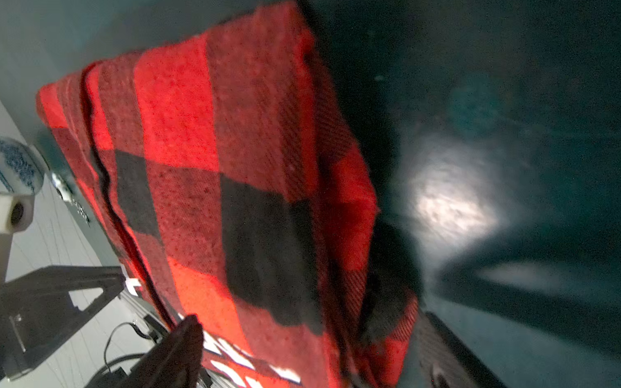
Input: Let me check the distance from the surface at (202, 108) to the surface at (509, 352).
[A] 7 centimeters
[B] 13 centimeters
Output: B
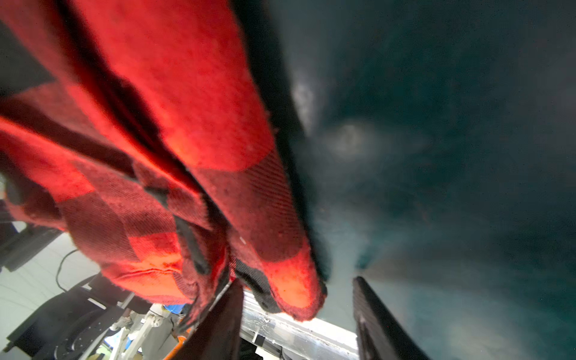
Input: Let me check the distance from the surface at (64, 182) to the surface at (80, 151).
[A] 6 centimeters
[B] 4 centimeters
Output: B
